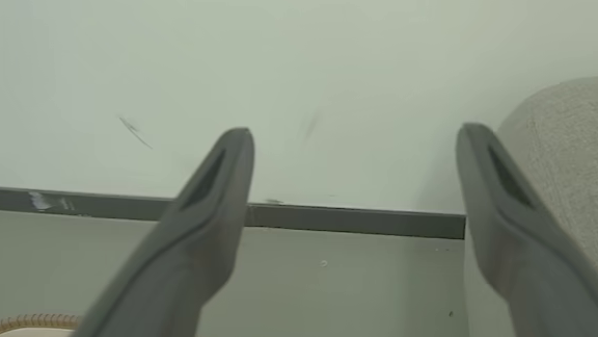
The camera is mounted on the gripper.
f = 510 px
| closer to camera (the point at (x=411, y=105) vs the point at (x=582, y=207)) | The point at (x=582, y=207) |
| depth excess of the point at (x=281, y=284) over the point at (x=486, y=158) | 0.65 meters |
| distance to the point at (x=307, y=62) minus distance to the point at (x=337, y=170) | -0.10 meters |
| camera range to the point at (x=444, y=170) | 0.68 meters |
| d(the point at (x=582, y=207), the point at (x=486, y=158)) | 0.27 meters |
